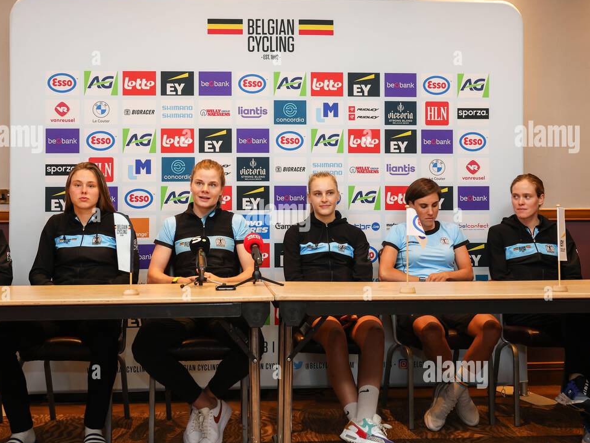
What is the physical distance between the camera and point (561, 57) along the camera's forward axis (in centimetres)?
389

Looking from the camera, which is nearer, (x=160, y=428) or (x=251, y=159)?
(x=160, y=428)

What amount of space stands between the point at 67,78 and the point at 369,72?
1.82 metres

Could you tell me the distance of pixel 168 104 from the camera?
10.8 feet

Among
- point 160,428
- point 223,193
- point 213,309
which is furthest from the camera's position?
point 223,193

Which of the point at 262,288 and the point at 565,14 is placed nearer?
the point at 262,288

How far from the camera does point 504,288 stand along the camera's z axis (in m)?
2.22

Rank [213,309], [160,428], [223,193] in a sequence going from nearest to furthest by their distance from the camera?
[213,309]
[160,428]
[223,193]

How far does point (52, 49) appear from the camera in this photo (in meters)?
3.25

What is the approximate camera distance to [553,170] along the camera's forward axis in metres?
3.84

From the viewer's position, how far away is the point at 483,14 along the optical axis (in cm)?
351

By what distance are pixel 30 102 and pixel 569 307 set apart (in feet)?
9.88

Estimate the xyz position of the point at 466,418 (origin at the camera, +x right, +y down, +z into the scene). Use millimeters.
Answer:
(876, 1009, 2799)

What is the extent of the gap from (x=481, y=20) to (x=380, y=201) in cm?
129

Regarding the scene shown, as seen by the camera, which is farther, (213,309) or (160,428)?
(160,428)

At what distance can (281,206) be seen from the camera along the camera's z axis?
3.36m

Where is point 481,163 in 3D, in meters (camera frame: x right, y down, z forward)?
(1.16, -0.35, 3.46)

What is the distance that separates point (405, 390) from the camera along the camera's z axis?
137 inches

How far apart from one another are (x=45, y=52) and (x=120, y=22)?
479mm

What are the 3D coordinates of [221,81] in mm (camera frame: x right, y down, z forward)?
(-445, -840, 3335)

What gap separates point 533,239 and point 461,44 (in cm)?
129

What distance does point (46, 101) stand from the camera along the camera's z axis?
3.23 metres

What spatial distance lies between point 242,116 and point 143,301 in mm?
1749
